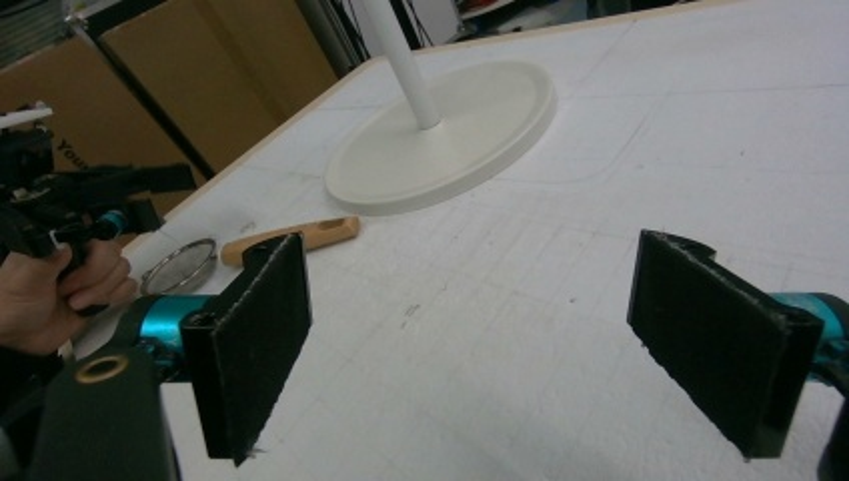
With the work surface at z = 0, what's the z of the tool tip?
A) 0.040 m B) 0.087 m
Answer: B) 0.087 m
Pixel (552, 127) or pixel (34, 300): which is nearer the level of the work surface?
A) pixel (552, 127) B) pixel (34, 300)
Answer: A) pixel (552, 127)
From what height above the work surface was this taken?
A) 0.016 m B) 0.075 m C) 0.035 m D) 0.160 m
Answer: D) 0.160 m
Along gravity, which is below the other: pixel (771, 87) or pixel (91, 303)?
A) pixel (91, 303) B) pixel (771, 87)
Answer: B) pixel (771, 87)
